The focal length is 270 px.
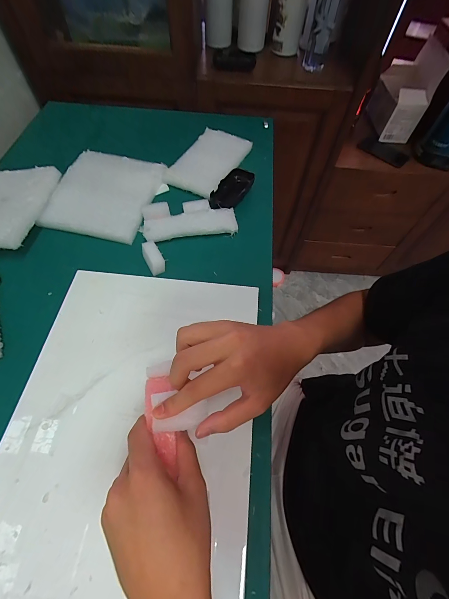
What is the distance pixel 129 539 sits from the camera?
0.598ft

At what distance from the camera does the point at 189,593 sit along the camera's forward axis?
17.1 centimetres

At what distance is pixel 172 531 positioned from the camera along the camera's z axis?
0.608 feet

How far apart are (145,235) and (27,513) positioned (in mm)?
404

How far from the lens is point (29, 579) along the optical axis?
0.27 m

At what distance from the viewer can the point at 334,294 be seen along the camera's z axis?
137.7cm

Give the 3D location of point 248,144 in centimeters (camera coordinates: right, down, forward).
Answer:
(5.6, -35.6, 63.1)

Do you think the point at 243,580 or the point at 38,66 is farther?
the point at 38,66

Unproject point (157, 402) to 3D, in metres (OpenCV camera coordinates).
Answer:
(-0.059, 0.091, 0.242)

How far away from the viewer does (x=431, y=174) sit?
0.91m

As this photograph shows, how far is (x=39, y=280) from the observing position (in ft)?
1.47

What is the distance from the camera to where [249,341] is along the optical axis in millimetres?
236

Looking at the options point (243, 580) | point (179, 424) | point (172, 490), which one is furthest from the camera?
point (243, 580)

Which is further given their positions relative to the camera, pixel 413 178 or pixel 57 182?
pixel 413 178

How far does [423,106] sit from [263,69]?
1.736 feet

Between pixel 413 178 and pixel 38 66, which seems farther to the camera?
pixel 413 178

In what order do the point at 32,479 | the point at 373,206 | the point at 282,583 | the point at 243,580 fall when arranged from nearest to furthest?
the point at 243,580
the point at 32,479
the point at 282,583
the point at 373,206

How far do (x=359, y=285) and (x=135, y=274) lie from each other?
129.0 centimetres

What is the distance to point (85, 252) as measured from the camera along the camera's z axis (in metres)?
0.48

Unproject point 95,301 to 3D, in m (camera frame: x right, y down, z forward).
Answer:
(-0.202, 0.003, 0.429)

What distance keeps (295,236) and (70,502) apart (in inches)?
44.04

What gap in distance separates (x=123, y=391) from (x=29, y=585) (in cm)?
19.1

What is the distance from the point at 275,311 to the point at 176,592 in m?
1.17
